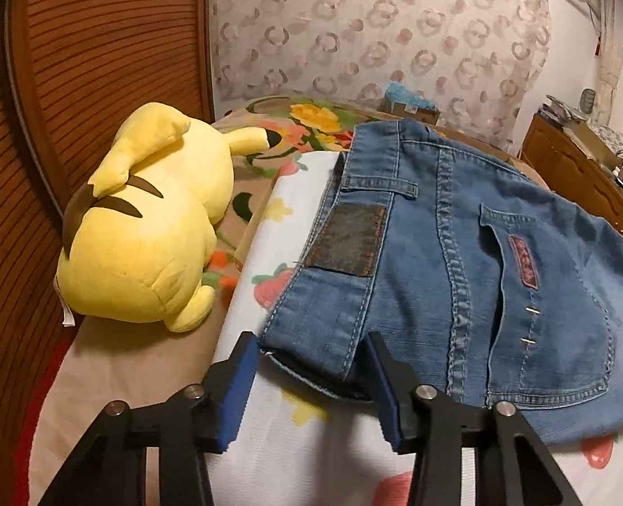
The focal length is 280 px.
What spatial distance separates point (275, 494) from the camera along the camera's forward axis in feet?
0.274

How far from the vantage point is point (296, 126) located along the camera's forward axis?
2.852 ft

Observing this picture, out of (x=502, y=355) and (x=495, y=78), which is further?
(x=495, y=78)

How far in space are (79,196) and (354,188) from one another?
1.048 ft

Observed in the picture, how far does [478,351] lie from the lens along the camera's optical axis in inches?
4.72

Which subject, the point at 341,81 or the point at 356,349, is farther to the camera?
the point at 341,81

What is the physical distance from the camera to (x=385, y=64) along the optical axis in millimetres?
1431

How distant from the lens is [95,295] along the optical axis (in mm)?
238

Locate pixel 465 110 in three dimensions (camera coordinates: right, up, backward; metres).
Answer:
(1.048, 1.001, -1.515)

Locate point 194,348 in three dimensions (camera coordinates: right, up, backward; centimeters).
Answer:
(-15.7, -12.7, -33.4)

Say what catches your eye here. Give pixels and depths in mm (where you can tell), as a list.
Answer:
- wooden slatted door (70, 83)
- yellow plush toy (146, 236): 271 mm
- white fruit-print cloth (317, 479): 90 mm

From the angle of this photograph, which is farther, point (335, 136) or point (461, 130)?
point (461, 130)

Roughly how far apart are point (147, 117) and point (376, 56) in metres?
1.636

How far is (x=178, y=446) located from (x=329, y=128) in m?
1.003

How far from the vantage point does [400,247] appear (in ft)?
0.538

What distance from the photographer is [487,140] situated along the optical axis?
1.614 m

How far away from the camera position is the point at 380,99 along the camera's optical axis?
160.9 cm

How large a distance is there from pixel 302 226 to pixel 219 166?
12.07 inches
